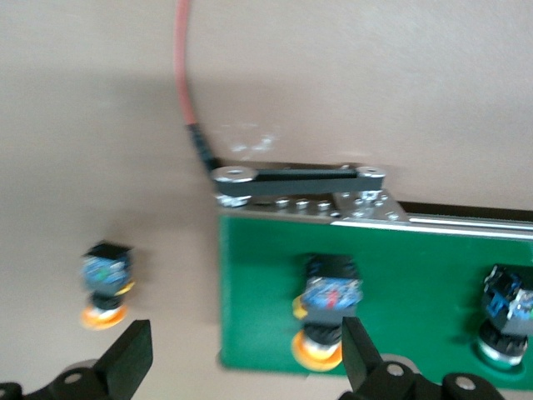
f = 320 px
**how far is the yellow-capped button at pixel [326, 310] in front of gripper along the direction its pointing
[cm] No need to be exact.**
6 cm

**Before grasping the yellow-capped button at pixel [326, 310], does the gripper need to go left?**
no

